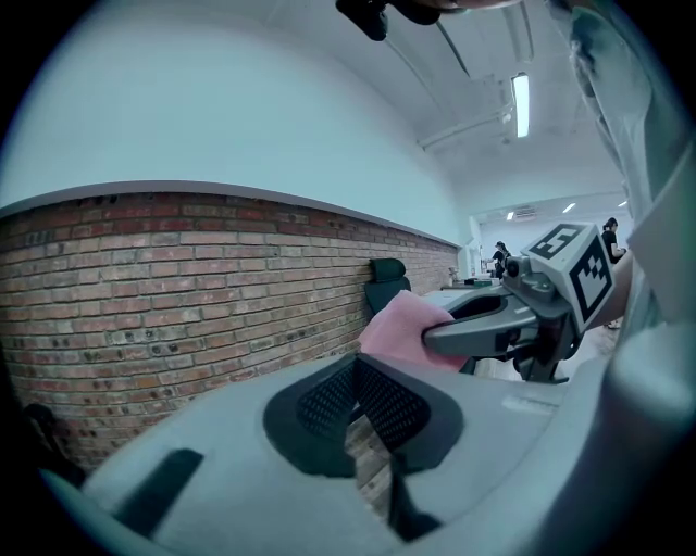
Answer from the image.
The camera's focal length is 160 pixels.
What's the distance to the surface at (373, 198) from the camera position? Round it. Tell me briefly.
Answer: Maybe 40 inches.
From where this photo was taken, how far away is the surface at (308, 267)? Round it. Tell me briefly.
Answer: 33 inches, roughly.
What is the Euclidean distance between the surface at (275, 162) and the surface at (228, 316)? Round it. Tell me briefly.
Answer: 27 inches or so.
